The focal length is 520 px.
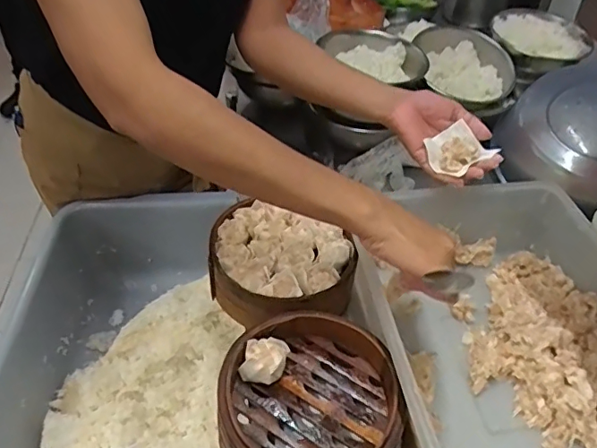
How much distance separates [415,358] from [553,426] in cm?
14.0

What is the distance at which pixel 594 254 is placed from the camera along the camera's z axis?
560mm

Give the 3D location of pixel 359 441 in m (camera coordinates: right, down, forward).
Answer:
(0.053, 0.190, 0.452)

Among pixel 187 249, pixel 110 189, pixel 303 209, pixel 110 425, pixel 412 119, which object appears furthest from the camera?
pixel 187 249

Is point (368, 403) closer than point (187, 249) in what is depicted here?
Yes

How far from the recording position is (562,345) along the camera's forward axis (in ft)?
1.68

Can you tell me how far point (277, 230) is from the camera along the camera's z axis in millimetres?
595

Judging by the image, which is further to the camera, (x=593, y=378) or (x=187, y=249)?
(x=187, y=249)

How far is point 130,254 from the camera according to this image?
36.30 inches

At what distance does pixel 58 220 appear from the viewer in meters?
0.85

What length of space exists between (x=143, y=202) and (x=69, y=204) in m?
0.12

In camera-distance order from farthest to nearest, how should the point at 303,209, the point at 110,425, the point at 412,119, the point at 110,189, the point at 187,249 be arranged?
the point at 187,249 > the point at 110,189 > the point at 110,425 > the point at 412,119 > the point at 303,209

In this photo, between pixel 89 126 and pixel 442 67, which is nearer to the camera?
pixel 89 126

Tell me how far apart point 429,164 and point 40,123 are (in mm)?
583

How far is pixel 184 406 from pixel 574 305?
0.52 metres

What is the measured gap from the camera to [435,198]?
61.6 cm

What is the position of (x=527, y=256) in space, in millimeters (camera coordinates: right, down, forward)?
(280, 40, 632)

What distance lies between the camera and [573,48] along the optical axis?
0.84m

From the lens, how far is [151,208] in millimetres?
881

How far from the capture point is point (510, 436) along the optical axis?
0.50m

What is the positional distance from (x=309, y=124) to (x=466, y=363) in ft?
1.55

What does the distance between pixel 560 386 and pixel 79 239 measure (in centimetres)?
73.8

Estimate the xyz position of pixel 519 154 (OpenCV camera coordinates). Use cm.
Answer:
(33.2, -10.4, 77.6)
